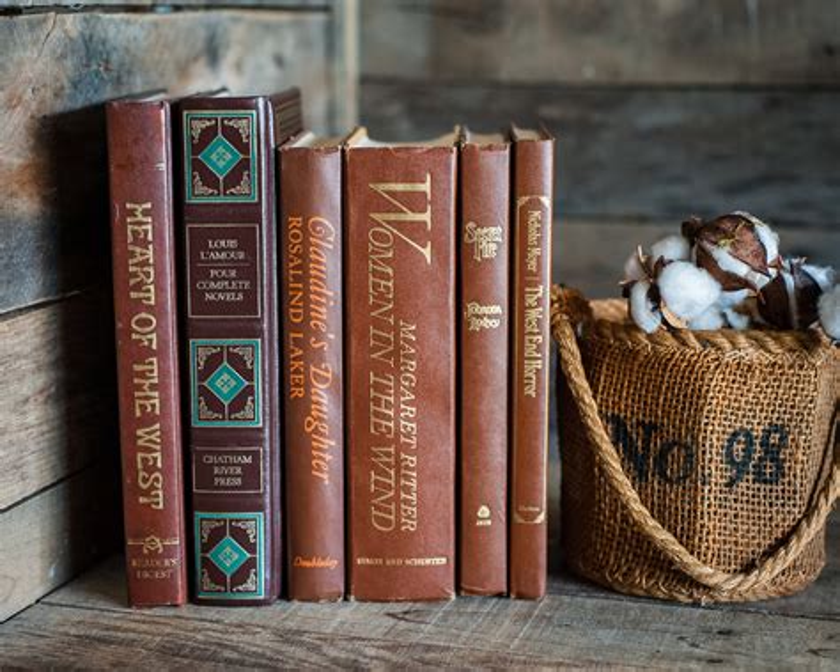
From the lens, the tan book spine @ (x=528, y=360) is about 37.4 in away.
The z-distance from the camera to the cotton boll @ (x=734, y=250) is 37.1 in.
The segment joining the brown leather book @ (x=233, y=341) and the tan book spine @ (x=528, y=360) has a length of 5.5 in.
Taking depth into account, the surface at (x=20, y=289) and the basket rim @ (x=707, y=343) are 12.7 in apart.
